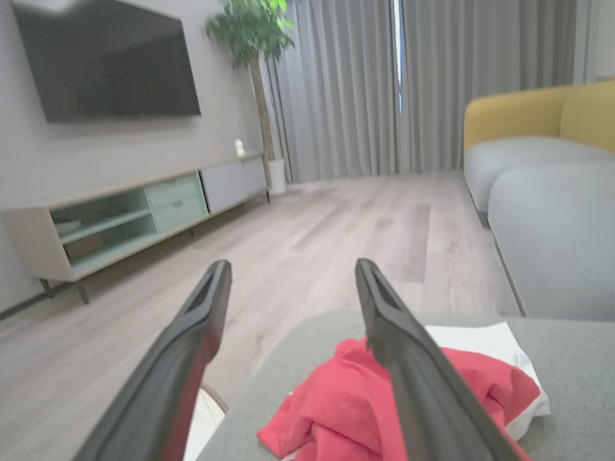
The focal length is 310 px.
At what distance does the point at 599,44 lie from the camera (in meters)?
2.330

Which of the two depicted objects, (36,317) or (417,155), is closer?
(36,317)

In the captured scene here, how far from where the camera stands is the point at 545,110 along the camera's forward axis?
89.11 inches

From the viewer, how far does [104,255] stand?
1.581 meters

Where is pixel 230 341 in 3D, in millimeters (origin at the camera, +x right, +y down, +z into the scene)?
(-260, 375, 1029)

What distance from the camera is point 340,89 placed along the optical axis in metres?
3.562

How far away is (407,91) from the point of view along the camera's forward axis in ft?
10.999

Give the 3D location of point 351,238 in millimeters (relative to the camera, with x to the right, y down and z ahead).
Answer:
(252, 47, 1831)

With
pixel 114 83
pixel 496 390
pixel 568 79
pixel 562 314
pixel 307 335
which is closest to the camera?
pixel 496 390

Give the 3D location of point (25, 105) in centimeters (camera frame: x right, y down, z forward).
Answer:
(-144.4, -64.7, 150.3)

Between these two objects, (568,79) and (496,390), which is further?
(568,79)

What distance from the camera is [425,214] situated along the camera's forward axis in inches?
81.14

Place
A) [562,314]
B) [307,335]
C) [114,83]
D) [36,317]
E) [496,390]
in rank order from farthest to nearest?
1. [114,83]
2. [36,317]
3. [562,314]
4. [307,335]
5. [496,390]

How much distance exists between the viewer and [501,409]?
0.214 metres

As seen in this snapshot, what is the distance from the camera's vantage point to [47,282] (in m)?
1.572

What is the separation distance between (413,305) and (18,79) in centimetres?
213.3

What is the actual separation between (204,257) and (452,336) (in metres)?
1.683

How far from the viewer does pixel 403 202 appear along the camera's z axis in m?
2.418

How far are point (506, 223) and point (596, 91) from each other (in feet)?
4.443

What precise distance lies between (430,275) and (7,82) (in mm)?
2180

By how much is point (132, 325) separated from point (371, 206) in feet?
5.924

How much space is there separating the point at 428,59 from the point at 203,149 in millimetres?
2375

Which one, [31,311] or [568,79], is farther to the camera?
[568,79]
